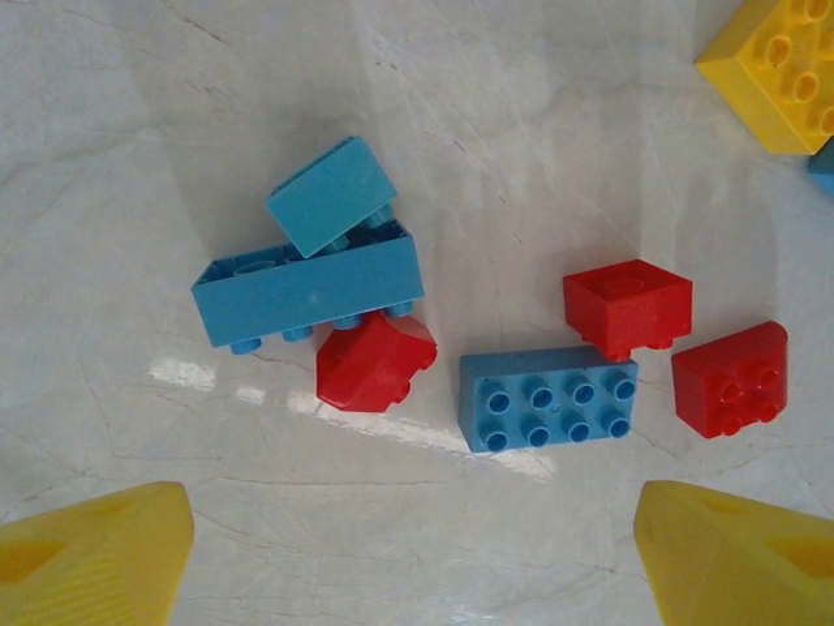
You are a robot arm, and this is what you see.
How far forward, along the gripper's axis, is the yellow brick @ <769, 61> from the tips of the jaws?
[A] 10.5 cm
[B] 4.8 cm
A
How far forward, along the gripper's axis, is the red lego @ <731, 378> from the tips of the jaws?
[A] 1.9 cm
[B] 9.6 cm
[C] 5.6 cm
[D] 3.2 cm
B
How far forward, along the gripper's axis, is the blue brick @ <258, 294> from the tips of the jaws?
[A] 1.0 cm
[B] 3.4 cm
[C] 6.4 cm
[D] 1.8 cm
C
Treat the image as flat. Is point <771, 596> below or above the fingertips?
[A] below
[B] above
A
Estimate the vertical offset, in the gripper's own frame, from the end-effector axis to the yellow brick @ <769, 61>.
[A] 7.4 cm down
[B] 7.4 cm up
B
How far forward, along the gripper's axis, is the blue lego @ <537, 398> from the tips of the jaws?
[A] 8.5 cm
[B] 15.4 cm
A
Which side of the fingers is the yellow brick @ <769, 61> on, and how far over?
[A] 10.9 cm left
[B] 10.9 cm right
B
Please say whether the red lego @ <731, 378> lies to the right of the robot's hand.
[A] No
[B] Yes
B
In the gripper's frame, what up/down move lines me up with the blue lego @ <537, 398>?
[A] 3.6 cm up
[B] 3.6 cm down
B
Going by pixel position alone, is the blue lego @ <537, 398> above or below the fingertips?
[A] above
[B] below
A
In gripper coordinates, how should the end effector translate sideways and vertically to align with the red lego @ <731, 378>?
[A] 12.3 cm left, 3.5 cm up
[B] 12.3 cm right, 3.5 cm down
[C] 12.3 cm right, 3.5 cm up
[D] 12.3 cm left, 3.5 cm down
B
